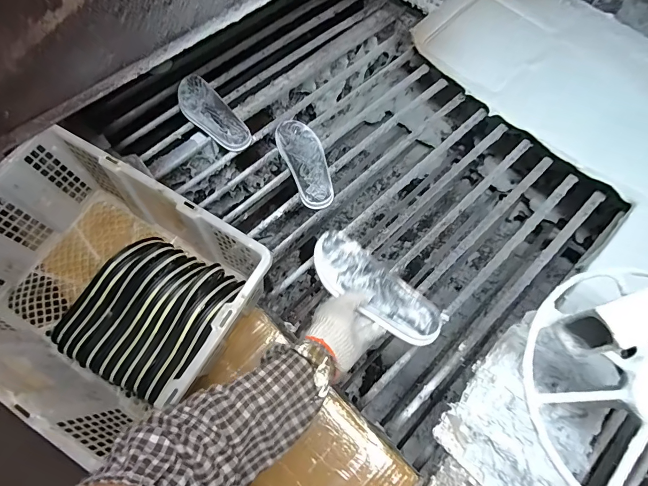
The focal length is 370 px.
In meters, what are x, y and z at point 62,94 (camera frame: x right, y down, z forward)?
(-0.452, -0.256, 0.630)

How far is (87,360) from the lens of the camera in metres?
0.562

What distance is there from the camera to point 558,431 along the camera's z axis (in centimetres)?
53.6

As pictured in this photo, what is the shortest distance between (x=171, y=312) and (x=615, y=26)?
128.4 centimetres

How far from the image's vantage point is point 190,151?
2.867 ft

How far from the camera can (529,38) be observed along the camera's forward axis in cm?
97.6

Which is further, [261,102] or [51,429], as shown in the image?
[261,102]

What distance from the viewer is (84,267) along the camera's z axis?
694mm

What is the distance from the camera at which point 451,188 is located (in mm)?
1327

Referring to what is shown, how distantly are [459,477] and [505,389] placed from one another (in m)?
0.148

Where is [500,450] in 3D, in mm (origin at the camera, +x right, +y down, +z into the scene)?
(254, 300, 532)

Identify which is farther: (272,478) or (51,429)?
(272,478)

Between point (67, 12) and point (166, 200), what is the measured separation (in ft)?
1.055

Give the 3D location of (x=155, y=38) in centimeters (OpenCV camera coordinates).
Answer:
(-31.3, -37.9, 68.4)

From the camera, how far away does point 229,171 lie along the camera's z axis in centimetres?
101.3

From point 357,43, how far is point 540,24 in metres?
0.474

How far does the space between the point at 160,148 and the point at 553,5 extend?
43.36 inches

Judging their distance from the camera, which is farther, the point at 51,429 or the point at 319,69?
the point at 319,69

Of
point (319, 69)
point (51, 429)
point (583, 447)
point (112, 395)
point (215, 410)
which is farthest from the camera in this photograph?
point (319, 69)

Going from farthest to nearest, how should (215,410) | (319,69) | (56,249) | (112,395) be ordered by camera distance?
(319,69) > (56,249) > (112,395) > (215,410)

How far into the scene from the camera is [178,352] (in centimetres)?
55.8

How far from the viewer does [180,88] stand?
2.938 ft

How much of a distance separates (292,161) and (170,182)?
13.15 inches
